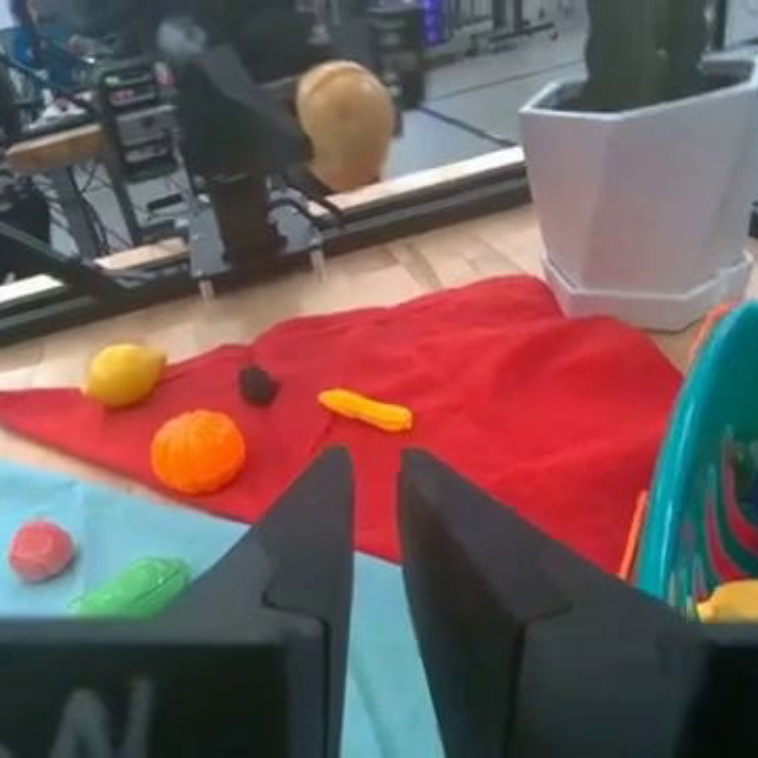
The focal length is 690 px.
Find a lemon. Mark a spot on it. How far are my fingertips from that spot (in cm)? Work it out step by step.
Where the fingertips would meet: pixel (379, 490), depth ≈ 10.9 cm
Lemon: pixel (127, 367), depth ≈ 47.8 cm
Ahead = object depth − fingertip depth = 47.8 − 10.9 = 36.9 cm
Right of the fingertips ≈ -14.0 cm
Down from the fingertips ≈ -2.3 cm
Total distance = √(ahead² + right² + down²) = √(36.9² + (-14.0)² + (-2.3)²) = 39.5 cm
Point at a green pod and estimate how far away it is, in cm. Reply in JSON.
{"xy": [150, 582], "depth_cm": 31.1}
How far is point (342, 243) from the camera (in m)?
0.656
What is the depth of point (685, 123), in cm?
36.3
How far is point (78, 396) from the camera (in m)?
0.508
